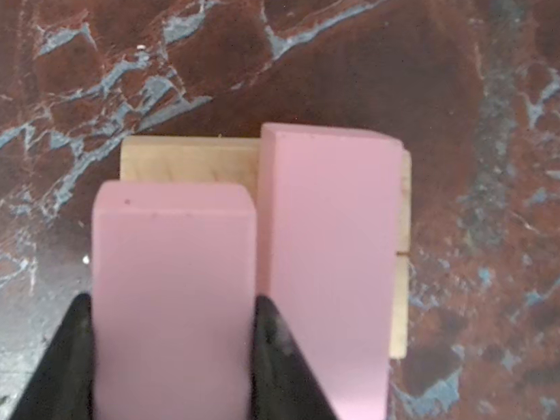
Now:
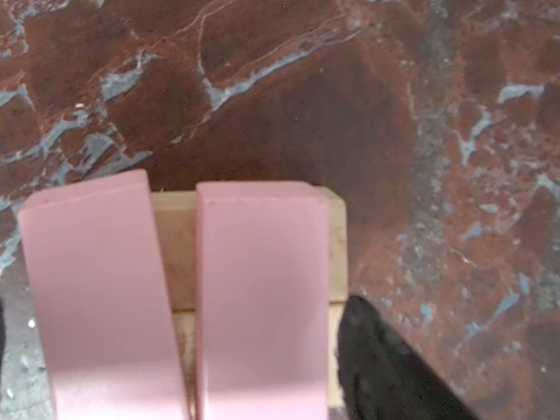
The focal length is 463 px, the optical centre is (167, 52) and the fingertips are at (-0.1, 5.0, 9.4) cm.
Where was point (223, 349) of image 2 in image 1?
[290, 286]
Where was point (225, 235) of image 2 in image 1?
[297, 171]
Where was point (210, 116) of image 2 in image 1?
[271, 64]
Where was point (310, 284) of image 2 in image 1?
[380, 228]
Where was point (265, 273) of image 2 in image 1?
[335, 213]
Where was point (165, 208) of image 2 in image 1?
[226, 148]
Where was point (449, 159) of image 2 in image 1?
[515, 121]
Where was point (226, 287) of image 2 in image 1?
[296, 225]
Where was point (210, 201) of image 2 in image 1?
[281, 135]
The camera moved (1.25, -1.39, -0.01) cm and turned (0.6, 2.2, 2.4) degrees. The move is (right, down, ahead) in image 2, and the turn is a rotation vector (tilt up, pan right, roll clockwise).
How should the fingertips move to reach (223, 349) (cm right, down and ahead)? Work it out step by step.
Match in image 1: (290, 286)
Lens distortion: small
Corrected for the turn = (290, 286) rotated by (-0.6, -2.2, -2.4) degrees = (281, 285)
Parallax in y = 285 − 349 = -64 px
Pixels from centre = 285 − 52 = 233 px
Depth = (focal length × move down − pixels from centre × move ahead) / parallax = (463 × (-1.39) − 233 × (-0.01)) / (-64) = (-643.57 − (-2.33)) / (-64) = -641.24 / (-64) = 10.0 cm
Right of the camera ≈ 1.2 cm
Down from the camera ≈ 6.0 cm
Offset = (right, down, depth) − fingertips = (1.2, 6.0, 10.0) − (-0.1, 5.0, 9.4) = (1.3, 1.0, 0.6) cm
Would closing now pinch that exact spot? maybe
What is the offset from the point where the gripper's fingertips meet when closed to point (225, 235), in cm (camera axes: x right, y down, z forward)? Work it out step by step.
Match in image 1: (297, 171)
Lens distortion: small
Corrected for the turn = (297, 171) rotated by (-0.6, -2.2, -2.4) degrees = (283, 170)
Parallax in y = 170 − 235 = -65 px
Pixels from centre = 170 − 52 = 118 px
Depth = (focal length × move down − pixels from centre × move ahead) / parallax = (463 × (-1.39) − 118 × (-0.01)) / (-65) = (-643.57 − (-1.18)) / (-65) = -642.39 / (-65) = 9.9 cm
Right of the camera ≈ 1.2 cm
Down from the camera ≈ 3.7 cm
Offset = (right, down, depth) − fingertips = (1.2, 3.7, 9.9) − (-0.1, 5.0, 9.4) = (1.3, -1.3, 0.5) cm
Would closing now pinch that exact spot? maybe
